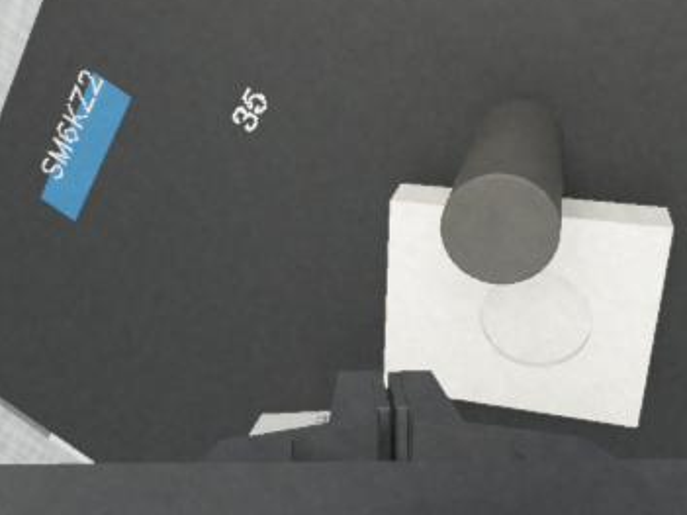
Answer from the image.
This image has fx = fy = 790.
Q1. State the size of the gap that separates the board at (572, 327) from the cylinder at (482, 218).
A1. 4 millimetres

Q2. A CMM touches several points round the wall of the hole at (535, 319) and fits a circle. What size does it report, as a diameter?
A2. 36 millimetres

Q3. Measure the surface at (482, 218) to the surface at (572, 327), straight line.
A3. 95 millimetres

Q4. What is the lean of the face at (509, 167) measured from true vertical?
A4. 1 degree

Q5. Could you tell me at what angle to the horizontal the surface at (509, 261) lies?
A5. 0 degrees

